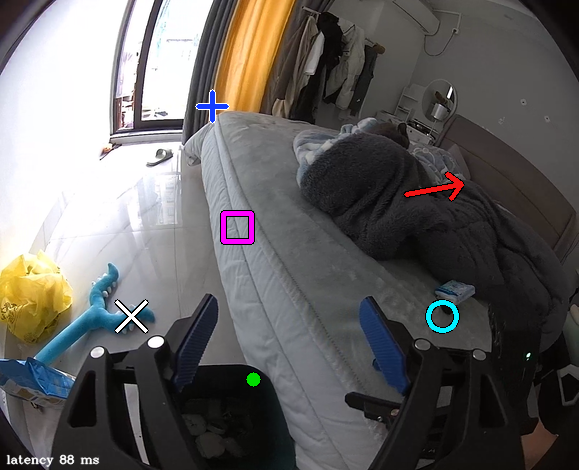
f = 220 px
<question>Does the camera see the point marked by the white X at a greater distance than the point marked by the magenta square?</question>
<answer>yes</answer>
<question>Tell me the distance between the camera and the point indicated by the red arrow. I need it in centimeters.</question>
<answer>50.4 centimetres</answer>
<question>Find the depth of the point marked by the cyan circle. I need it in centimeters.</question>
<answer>28.5 centimetres</answer>
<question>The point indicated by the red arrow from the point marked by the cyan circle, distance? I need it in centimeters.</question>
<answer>45.0 centimetres</answer>
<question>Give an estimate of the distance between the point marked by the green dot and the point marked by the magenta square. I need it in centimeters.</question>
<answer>28.9 centimetres</answer>
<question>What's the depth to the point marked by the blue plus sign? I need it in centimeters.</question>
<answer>140.0 centimetres</answer>
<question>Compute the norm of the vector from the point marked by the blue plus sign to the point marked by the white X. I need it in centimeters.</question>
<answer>152.4 centimetres</answer>
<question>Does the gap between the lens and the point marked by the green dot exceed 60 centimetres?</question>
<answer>no</answer>
